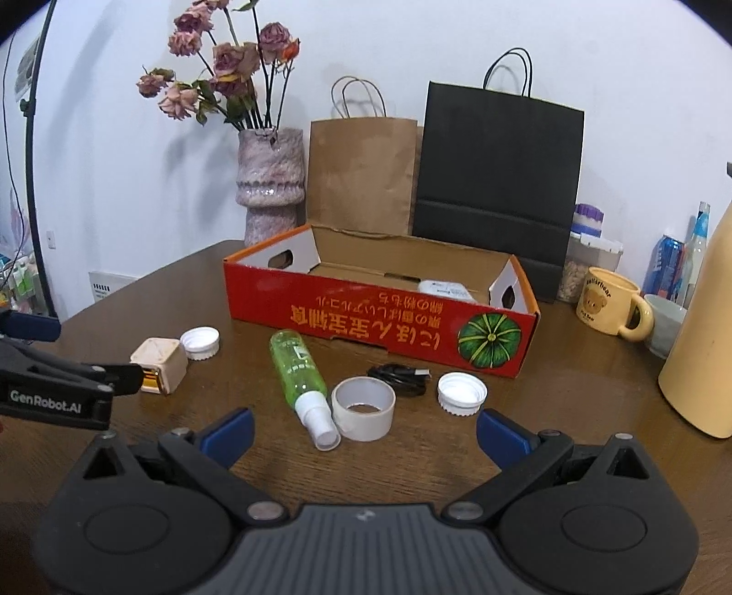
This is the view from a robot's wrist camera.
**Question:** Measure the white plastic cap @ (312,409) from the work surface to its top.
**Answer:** About 28 mm.

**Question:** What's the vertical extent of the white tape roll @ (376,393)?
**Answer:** About 27 mm.

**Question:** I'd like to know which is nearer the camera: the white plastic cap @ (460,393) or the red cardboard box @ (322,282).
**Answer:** The white plastic cap.

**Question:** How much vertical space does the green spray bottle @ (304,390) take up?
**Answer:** About 32 mm.

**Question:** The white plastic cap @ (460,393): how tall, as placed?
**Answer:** About 17 mm.

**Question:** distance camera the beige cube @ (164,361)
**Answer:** About 245 mm.

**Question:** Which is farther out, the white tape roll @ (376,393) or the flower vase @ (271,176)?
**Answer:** The flower vase.

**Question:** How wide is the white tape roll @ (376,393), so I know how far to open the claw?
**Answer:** About 42 mm.

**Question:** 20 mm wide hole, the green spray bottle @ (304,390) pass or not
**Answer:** No.

